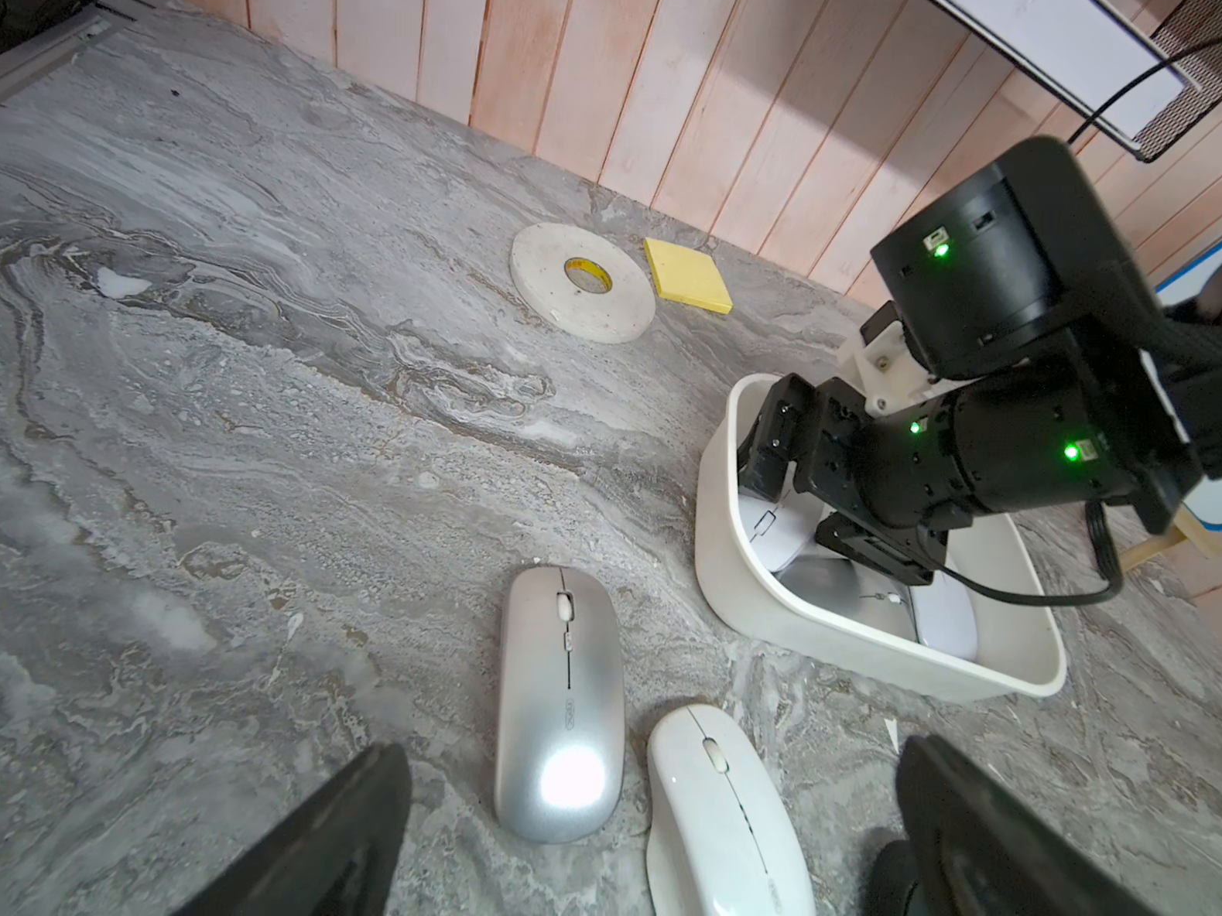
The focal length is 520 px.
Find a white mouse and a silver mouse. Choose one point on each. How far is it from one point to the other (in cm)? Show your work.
White mouse: at (726, 863), depth ≈ 20.4 cm
Silver mouse: at (561, 705), depth ≈ 21.7 cm
Offset in the image plane ≈ 8.5 cm
Depth offset = 21.7 − 20.4 = 1.3 cm
Total distance = √(offset in the image plane² + depth offset²) = √(8.5² + 1.3²) = 8.6 cm
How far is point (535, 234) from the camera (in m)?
0.422
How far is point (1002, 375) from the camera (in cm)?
19.8
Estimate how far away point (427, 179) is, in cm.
41.9
